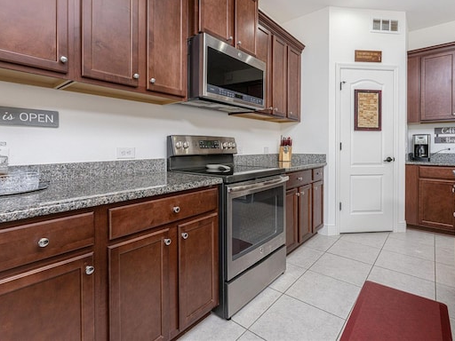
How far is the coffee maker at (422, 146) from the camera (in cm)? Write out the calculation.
Opposite edges: (421, 133), (421, 161)
Real span ≈ 38.4 cm
Apparent span = 161 - 133 = 28 px
Focal length ≈ 250 px
Depth = focal length · real span / apparent span = 250 · 38.4 / 28 = 342.9 cm
